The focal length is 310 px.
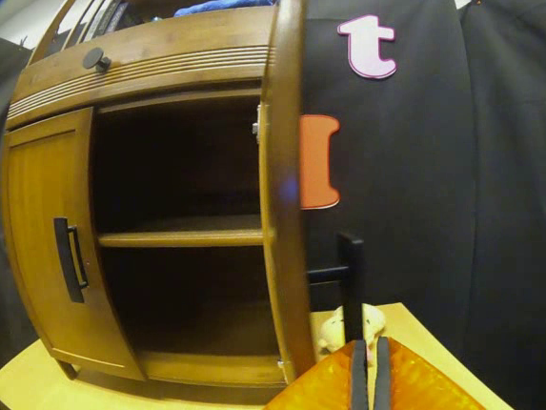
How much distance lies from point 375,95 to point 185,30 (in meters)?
0.703

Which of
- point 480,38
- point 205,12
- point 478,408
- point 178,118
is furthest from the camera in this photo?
point 480,38

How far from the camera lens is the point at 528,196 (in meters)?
0.650

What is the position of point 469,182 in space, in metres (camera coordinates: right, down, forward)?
(0.656, -0.092, 0.870)

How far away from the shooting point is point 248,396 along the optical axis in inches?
20.45

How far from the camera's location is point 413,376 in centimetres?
8.7

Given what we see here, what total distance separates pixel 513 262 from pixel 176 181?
1.021 m

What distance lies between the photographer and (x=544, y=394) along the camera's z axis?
18.84 inches

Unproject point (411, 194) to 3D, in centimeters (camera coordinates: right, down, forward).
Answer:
(44.5, -3.9, 91.1)

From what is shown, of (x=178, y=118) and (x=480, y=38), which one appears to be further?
(x=480, y=38)

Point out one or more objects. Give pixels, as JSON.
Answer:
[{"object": "small pale toy", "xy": [331, 330]}]

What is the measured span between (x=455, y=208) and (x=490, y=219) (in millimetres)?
129

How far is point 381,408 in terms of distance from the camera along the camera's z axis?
0.228ft

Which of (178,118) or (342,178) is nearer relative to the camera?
(178,118)

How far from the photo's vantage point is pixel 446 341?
0.929m

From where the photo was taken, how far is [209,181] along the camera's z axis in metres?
0.769

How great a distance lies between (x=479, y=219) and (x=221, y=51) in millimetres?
967

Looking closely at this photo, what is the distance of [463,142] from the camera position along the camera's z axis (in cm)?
86.2
